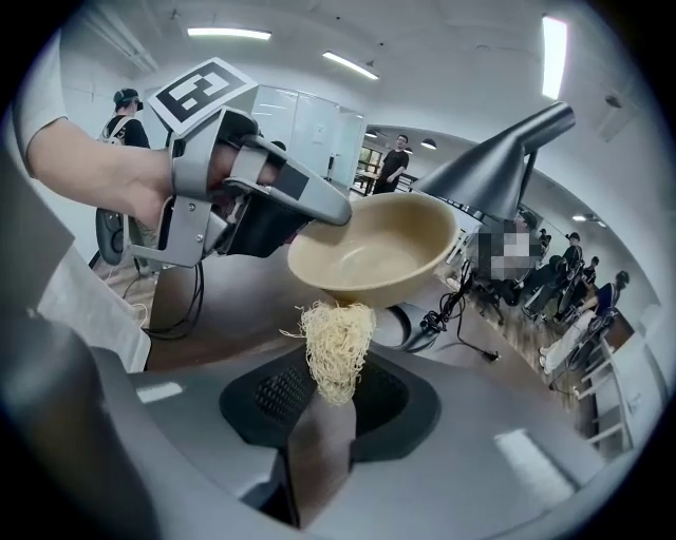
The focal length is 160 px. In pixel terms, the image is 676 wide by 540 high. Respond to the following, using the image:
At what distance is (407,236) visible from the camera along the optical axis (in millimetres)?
135

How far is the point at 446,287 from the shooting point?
0.50m

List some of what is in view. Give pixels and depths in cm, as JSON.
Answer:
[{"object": "bowl", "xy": [375, 250], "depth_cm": 14.5}]

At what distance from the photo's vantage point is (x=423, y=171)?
11.789 feet

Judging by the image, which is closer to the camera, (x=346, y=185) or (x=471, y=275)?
(x=471, y=275)

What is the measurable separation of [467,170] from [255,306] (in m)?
0.41

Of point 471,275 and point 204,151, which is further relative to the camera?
point 471,275

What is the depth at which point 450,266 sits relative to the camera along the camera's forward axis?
221.1 cm

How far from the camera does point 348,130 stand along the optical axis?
3.46m

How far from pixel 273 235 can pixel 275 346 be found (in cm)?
20.4

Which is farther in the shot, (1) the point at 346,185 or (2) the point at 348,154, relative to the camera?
(1) the point at 346,185

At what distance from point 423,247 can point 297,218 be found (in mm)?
108

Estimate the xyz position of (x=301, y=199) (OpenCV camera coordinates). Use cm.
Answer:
(-2.5, -4.7, 11.1)

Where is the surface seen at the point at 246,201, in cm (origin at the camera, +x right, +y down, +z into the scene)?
(-7.0, -4.9, 11.2)

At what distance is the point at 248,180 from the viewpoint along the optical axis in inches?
3.77

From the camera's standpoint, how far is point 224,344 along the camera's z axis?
0.730ft

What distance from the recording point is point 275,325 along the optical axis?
278mm

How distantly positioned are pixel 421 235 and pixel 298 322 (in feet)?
0.86
